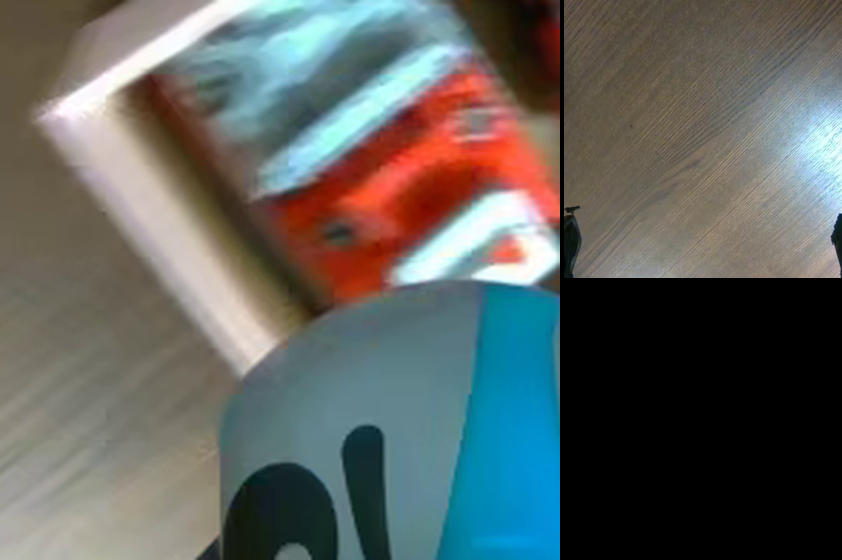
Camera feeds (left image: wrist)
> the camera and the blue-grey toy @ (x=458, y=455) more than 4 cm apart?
Yes
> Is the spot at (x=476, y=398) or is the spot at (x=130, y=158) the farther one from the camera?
The spot at (x=130, y=158)
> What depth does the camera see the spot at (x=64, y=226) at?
27.3 cm
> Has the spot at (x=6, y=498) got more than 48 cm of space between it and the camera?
No
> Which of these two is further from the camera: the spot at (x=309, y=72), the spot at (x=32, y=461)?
The spot at (x=32, y=461)
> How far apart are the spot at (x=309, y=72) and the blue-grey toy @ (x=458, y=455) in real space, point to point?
14.6 cm
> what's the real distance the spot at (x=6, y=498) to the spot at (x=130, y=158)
16.6 cm
